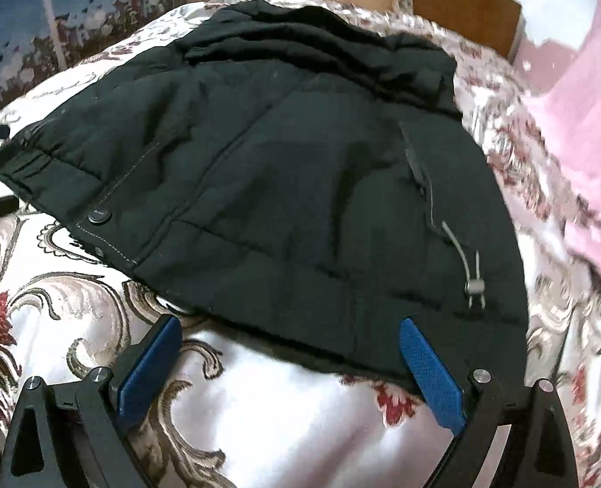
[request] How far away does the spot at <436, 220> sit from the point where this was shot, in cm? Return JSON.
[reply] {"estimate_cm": 16.3}
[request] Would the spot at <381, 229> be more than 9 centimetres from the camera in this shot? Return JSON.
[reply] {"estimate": true}
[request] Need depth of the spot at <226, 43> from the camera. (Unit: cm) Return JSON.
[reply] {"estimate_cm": 32.5}
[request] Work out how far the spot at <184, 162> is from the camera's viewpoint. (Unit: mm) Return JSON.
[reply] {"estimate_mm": 168}
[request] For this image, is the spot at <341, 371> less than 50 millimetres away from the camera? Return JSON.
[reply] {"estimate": false}
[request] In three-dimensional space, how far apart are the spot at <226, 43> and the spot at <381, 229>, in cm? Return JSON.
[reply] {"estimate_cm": 38.3}
